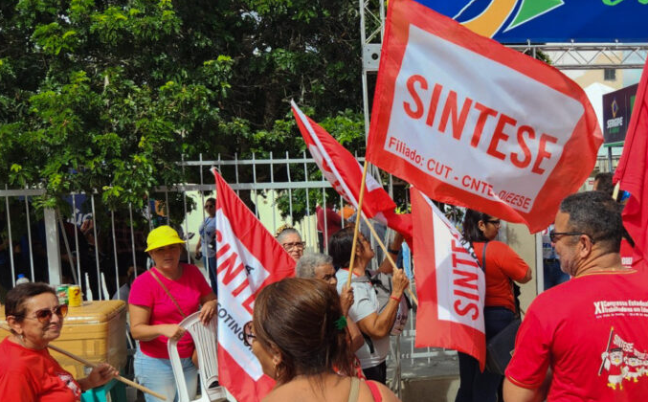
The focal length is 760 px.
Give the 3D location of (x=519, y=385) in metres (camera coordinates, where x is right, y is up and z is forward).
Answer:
(0.69, -0.66, 2.71)

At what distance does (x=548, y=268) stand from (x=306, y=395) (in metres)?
6.80

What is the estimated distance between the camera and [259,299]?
6.63 feet

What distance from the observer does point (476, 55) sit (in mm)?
3876

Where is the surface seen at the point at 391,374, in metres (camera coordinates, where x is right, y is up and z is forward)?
(0.54, -1.37, 5.97)

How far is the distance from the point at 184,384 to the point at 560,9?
478cm

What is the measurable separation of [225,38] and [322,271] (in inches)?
197

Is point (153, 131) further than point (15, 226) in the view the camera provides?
No

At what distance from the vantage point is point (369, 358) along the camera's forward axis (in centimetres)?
477

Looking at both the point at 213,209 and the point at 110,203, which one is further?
the point at 213,209

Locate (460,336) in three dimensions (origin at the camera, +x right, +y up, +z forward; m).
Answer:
(0.83, -0.82, 4.61)

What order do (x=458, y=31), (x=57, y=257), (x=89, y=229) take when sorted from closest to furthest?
(x=458, y=31), (x=57, y=257), (x=89, y=229)

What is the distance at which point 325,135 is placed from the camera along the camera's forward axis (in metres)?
4.83

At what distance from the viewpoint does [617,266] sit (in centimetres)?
277

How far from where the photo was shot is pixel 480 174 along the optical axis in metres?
3.94

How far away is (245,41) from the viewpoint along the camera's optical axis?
887cm

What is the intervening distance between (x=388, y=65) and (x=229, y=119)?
487 cm

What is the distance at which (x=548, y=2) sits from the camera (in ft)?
23.0

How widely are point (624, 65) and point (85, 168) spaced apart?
16.1 feet

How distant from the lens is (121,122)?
651 cm

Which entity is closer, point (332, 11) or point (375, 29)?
point (375, 29)

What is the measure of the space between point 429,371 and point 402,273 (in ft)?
6.33

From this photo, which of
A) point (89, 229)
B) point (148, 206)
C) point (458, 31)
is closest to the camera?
point (458, 31)
